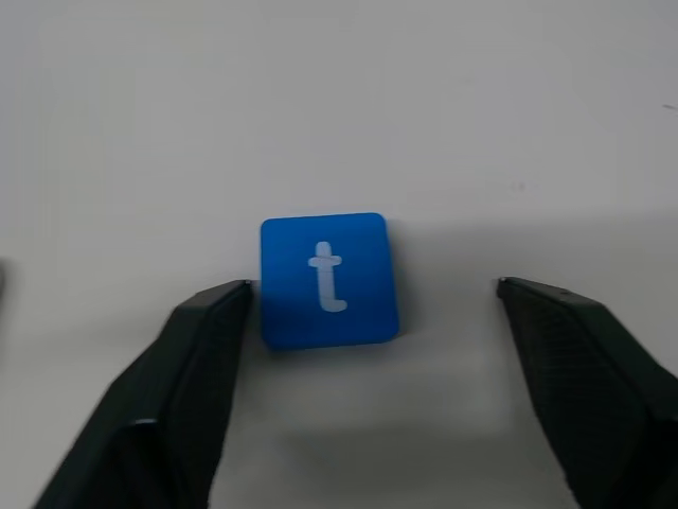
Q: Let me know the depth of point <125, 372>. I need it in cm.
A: Somewhere near 6.3 centimetres.
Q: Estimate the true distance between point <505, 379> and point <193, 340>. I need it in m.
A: 0.071 metres
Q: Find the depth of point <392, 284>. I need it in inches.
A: Estimated at 3.8 inches.
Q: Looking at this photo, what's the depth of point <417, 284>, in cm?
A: Around 10.7 centimetres.
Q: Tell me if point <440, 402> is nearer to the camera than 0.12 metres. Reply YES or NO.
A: YES
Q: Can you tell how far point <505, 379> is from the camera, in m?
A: Roughly 0.097 metres.
